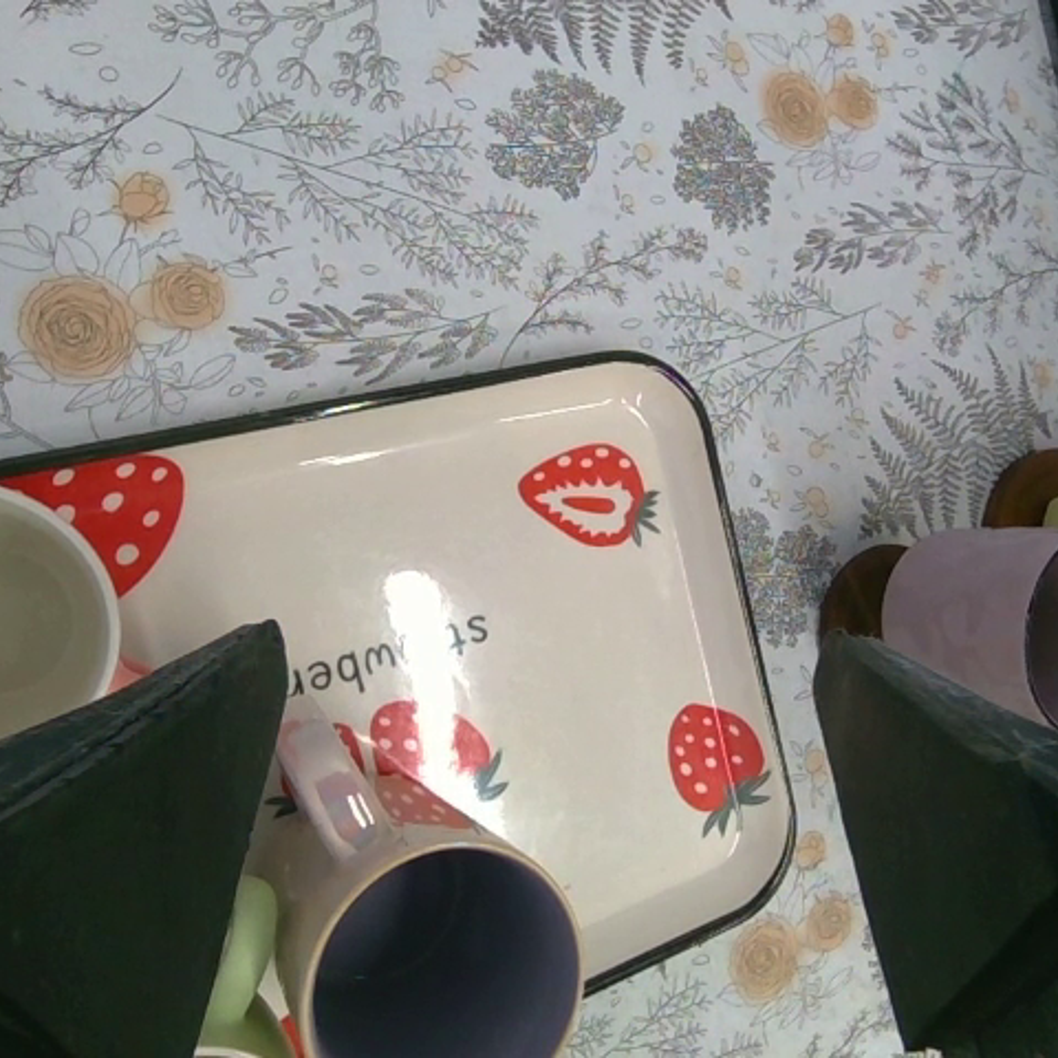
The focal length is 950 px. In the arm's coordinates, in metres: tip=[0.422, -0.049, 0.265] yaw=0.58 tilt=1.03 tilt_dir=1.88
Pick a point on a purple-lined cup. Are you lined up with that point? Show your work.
Purple-lined cup: at (1023, 607)
Where the gripper would land, going straight down: (307, 641)
Offset right in the image ≈ 0.262 m
Offset up in the image ≈ 0.013 m
Image right, in the arm's axes = (cos(yaw), sin(yaw)) = (cos(0.58), sin(0.58)) = (0.836, 0.548)
Image up, in the arm's axes = (-sin(yaw), cos(yaw)) = (-0.548, 0.836)
Move = offset right * image right + offset up * image up = 0.262 * (0.836, 0.548) + 0.013 * (-0.548, 0.836) = (0.212, 0.154) m
New position = tip + move = (0.422, -0.049) + (0.212, 0.154) = (0.634, 0.105) m
Length of the move = sqrt(0.212^2 + 0.154^2) = 0.262 m
Lined up (within 0.02 m)? 0.262 >= 0.02, so no
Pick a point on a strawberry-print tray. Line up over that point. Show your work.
Strawberry-print tray: at (466, 527)
Where the gripper would land, going straight down: (307, 641)
Offset right in the image ≈ 0.065 m
Offset up in the image ≈ 0.047 m
Image right, in the arm's axes = (cos(yaw), sin(yaw)) = (cos(0.58), sin(0.58)) = (0.836, 0.548)
Image up, in the arm's axes = (-sin(yaw), cos(yaw)) = (-0.548, 0.836)
Move = offset right * image right + offset up * image up = 0.065 * (0.836, 0.548) + 0.047 * (-0.548, 0.836) = (0.029, 0.075) m
New position = tip + move = (0.422, -0.049) + (0.029, 0.075) = (0.451, 0.026) m
Length of the move = sqrt(0.029^2 + 0.075^2) = 0.080 m
Lined up before the move (within 0.02 m)? 0.080 >= 0.02, so no
